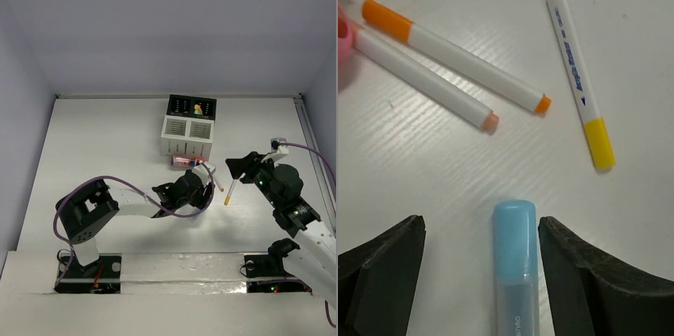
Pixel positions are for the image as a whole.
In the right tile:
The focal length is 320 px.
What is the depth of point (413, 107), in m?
0.19
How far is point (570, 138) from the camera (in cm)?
20.1
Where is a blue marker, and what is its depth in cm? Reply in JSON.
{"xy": [514, 297], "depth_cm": 17.7}
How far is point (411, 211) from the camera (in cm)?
18.3
